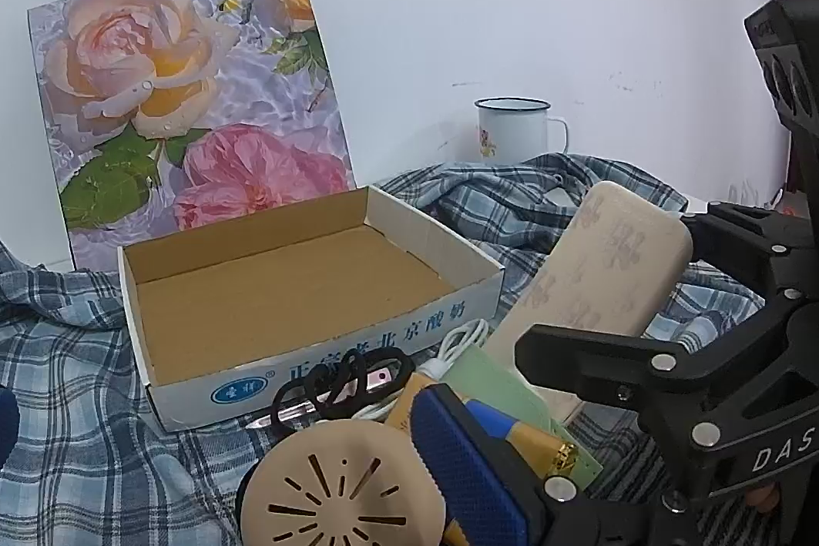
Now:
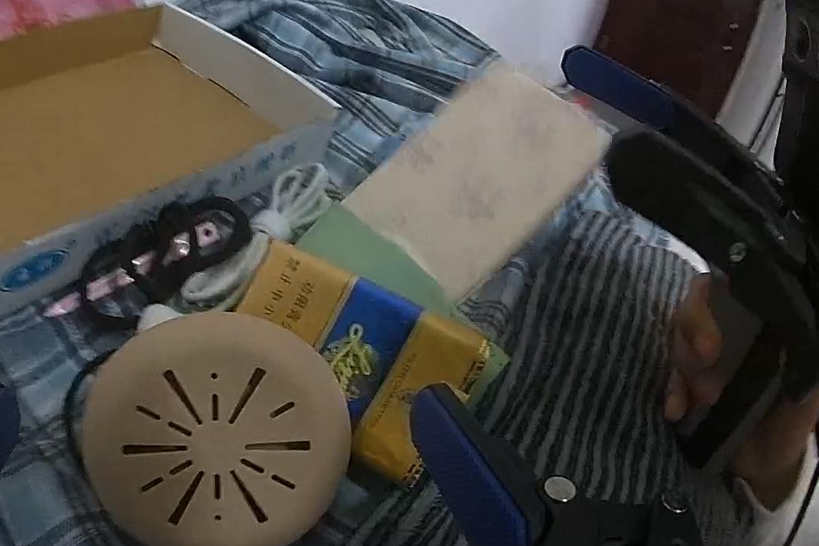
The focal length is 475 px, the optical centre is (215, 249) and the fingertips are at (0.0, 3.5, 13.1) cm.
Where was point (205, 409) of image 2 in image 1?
[335, 486]
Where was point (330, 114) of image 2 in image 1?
[494, 273]
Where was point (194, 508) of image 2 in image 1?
out of view
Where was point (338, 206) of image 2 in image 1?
[477, 348]
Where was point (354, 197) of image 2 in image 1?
[490, 339]
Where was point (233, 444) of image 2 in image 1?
[349, 515]
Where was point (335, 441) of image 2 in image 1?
[425, 521]
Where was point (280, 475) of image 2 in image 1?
[378, 543]
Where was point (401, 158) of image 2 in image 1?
[526, 298]
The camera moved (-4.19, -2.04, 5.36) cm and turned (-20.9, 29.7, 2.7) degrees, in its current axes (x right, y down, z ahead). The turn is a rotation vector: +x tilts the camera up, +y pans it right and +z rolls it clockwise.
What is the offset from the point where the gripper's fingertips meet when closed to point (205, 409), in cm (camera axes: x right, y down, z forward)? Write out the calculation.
In image 1: (335, 486)
Lens distortion: too large to triangulate
Depth by eye ≈ 13.1 cm
Right of the camera ≈ -0.3 cm
Down from the camera ≈ 4.6 cm
Offset = (right, down, depth) - fingertips = (-0.3, 4.6, 13.1) - (0.0, 3.5, 13.1) = (-0.3, 1.1, 0.0) cm
Is that point where the fingertips would close? maybe
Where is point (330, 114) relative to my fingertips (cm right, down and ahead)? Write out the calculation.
In image 1: (494, 273)
Lens distortion: too large to triangulate
Depth by eye ≈ 25.8 cm
Right of the camera ≈ 6.5 cm
Down from the camera ≈ -7.7 cm
Offset = (right, down, depth) - fingertips = (6.5, -7.7, 25.8) - (0.0, 3.5, 13.1) = (6.5, -11.2, 12.7) cm
Is that point where the fingertips would close? no
